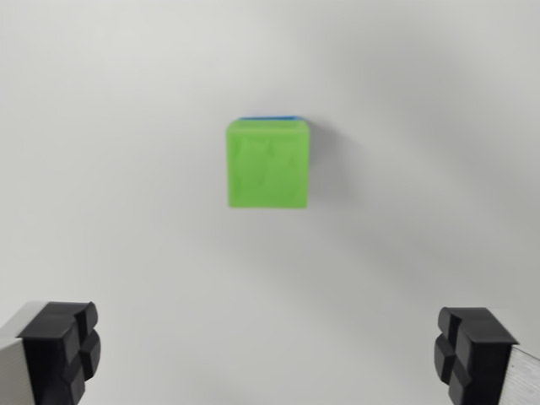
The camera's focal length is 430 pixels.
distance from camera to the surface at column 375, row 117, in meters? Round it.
Roughly 0.37 meters
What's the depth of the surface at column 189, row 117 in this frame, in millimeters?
Roughly 375 millimeters
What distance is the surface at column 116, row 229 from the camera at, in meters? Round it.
Roughly 0.40 meters
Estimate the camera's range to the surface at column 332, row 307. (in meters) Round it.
Roughly 0.43 meters
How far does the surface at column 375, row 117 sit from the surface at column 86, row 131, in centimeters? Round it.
Roughly 25 centimeters
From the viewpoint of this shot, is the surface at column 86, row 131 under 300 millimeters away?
No
